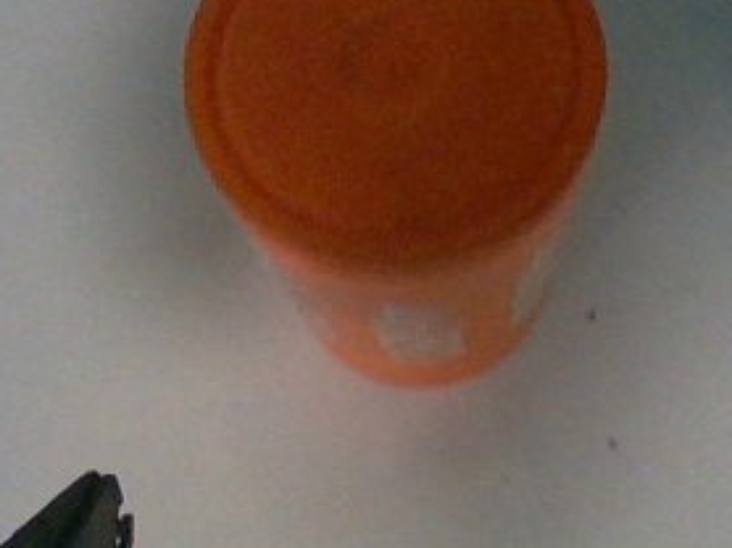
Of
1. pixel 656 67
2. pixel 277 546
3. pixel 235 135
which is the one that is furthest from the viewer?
pixel 656 67

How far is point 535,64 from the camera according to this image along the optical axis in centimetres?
11.8

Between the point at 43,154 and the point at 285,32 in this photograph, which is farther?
the point at 43,154

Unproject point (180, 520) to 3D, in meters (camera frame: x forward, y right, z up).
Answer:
(0.183, -0.032, -0.042)

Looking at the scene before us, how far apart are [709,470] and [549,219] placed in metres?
0.083

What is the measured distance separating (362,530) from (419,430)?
2.0 centimetres

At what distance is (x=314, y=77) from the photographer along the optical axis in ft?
0.394

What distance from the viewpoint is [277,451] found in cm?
18.5

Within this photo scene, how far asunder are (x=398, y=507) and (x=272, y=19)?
9.3 centimetres

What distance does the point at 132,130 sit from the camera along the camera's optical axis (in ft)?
0.662

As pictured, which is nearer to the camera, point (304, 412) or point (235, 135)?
point (235, 135)

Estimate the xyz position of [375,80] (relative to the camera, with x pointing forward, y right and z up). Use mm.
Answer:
(119, 1, 22)

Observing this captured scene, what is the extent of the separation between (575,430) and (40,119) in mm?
116

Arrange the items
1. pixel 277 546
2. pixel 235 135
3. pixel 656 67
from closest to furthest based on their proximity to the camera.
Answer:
pixel 235 135
pixel 277 546
pixel 656 67

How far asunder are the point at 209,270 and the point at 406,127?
8.6 cm

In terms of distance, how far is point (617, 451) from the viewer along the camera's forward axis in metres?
0.182

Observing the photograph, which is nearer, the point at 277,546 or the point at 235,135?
the point at 235,135

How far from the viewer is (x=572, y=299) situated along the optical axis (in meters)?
0.190

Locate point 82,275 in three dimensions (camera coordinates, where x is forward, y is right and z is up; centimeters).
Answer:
(19.5, -5.2, 0.0)

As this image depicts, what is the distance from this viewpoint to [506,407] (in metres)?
0.186

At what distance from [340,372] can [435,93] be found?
82mm

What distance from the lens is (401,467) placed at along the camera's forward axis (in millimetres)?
184

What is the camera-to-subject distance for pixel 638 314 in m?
0.189
